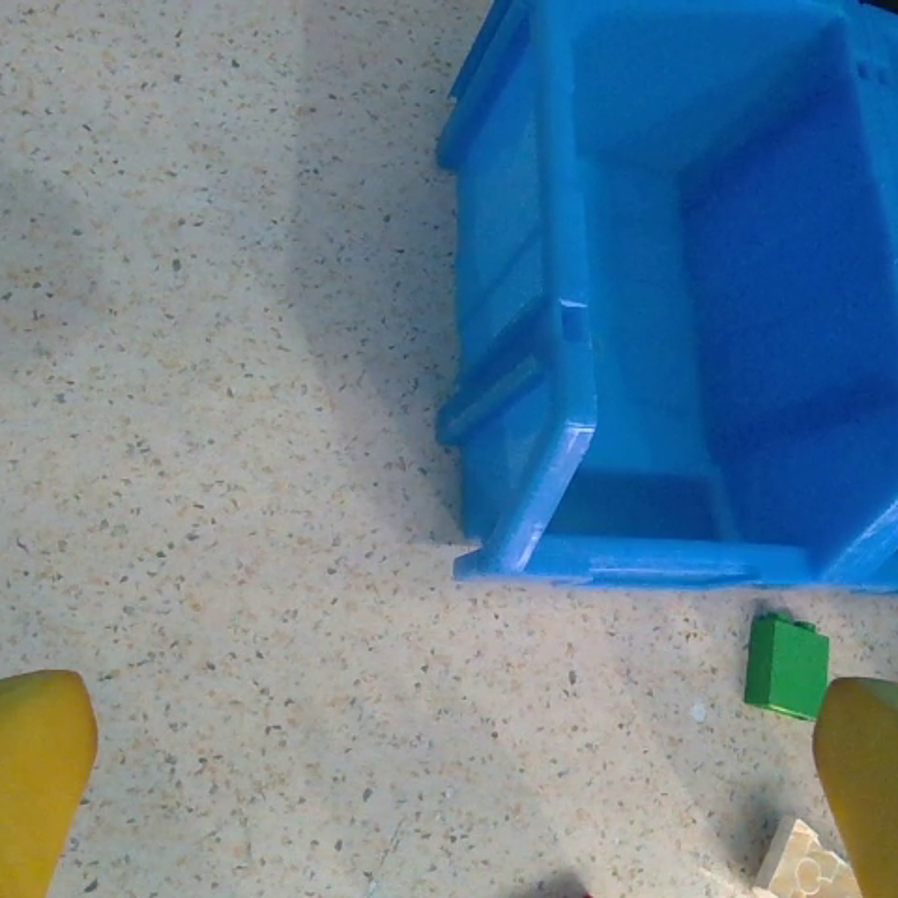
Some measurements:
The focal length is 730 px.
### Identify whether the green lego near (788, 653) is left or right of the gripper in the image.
right

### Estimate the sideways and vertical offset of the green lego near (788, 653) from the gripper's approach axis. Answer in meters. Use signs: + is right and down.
[0.151, 0.156]

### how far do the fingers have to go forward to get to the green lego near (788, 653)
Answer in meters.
0.182

